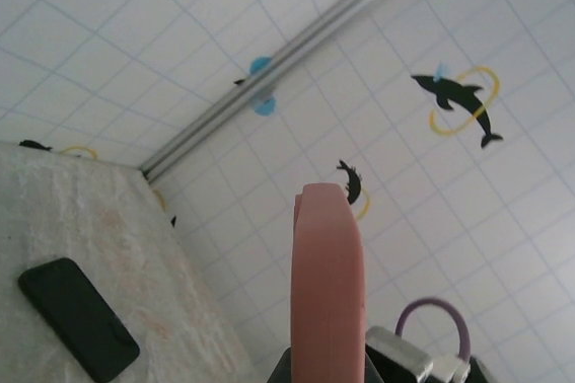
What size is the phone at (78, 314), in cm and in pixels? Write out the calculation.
Actual size: about 14.9 cm
Edges: (39, 265), (122, 370)
Apparent size = sqrt((122 - 39)^2 + (370 - 265)^2) = 134 px
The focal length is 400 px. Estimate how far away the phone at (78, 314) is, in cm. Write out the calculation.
Distance = focal length * actual size / apparent size = 400 * 14.9 / 134 = 44.5 cm
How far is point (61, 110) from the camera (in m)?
0.550
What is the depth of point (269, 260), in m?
0.778
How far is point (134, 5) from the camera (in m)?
0.474
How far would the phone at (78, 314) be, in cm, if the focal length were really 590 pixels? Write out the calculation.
Distance = focal length * actual size / apparent size = 590 * 14.9 / 134 = 65.6 cm
